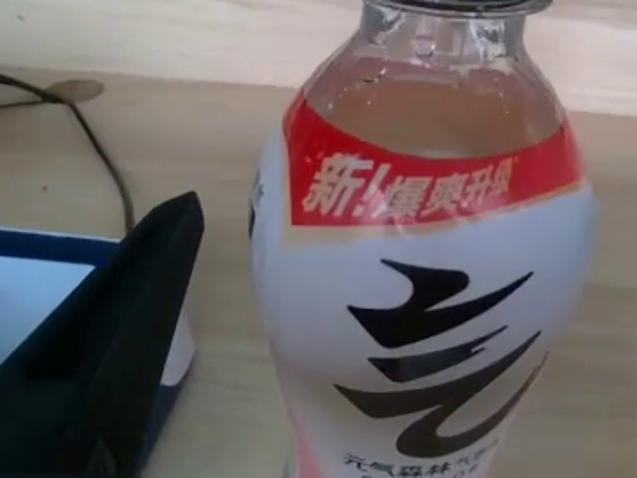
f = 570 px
### Quick one: depth of the spot at [627, 91], in centimeters? Return JSON.
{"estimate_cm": 44.1}

### Guess how far the spot at [522, 368] is from the lens. Report lengths in centimeters. Return JSON.
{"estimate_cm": 9.8}

### What's the camera's distance to the spot at [301, 49], in centimeters? Return JSON.
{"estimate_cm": 48.1}

### Not the pixel distance, the real one: how far is the spot at [381, 321] from the spot at [273, 250], in centimeters? Return JSON.
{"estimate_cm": 1.9}

### Give me the range from the camera to the spot at [625, 292]. Report lengths in centimeters. Return JSON.
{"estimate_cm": 30.1}

### Looking at this photo, what's the depth of the spot at [273, 250], in centimeters? Return JSON.
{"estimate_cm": 8.5}

### Compute the depth of the spot at [250, 363] in camera coordinates. Report lengths in centimeters. Return JSON.
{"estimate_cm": 27.3}

